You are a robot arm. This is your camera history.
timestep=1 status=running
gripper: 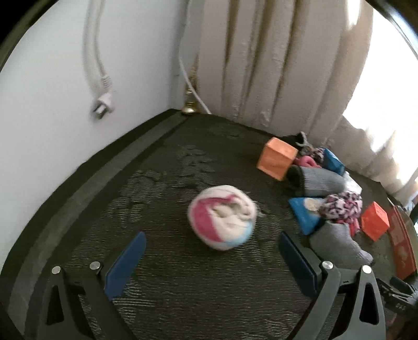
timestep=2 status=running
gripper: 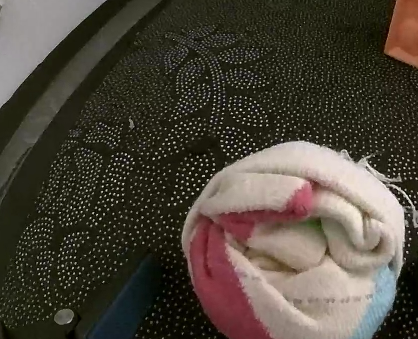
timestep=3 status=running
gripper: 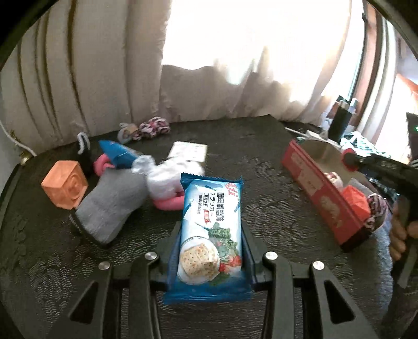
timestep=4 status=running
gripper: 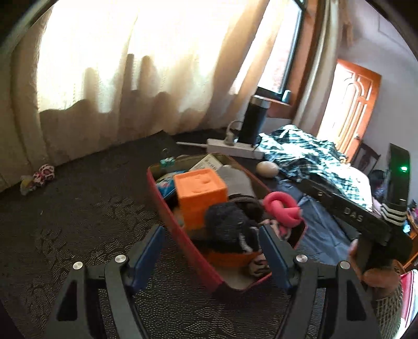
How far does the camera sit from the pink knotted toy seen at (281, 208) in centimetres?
~20.1 centimetres
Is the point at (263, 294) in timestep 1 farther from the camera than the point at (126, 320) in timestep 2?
Yes
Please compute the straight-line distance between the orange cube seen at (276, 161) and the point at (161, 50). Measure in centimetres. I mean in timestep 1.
~39.3 centimetres
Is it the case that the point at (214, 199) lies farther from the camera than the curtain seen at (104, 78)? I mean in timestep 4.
No
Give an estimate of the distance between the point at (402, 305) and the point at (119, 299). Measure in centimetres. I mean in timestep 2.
~10.2 centimetres
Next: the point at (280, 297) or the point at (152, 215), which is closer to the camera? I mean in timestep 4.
The point at (280, 297)
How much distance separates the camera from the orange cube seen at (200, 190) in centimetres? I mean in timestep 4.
~17.4 centimetres
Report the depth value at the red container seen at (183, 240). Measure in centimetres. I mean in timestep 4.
~18.4 centimetres
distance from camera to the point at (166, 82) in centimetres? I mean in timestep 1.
~39.0 centimetres
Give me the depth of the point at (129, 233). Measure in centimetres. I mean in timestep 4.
~21.9 centimetres
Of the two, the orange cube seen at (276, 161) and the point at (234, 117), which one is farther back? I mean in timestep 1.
The point at (234, 117)
